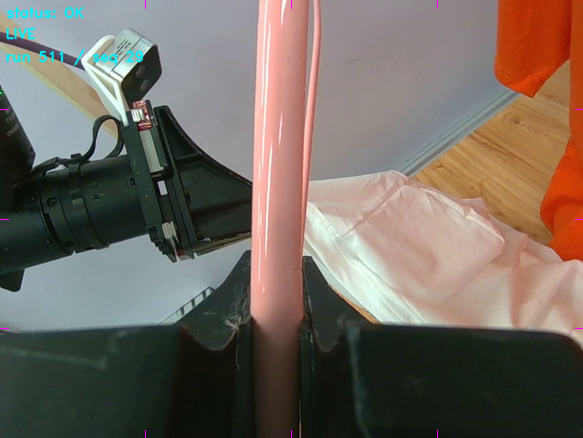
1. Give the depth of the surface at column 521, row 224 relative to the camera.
It's 0.50 m away.
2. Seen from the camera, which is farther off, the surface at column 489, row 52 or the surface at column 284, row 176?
The surface at column 489, row 52 sits farther back.
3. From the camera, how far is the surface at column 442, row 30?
Close to 0.58 m.
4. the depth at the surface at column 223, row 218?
Around 0.27 m.
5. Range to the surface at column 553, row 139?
About 0.53 m from the camera.
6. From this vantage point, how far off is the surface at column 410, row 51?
0.58 m from the camera.
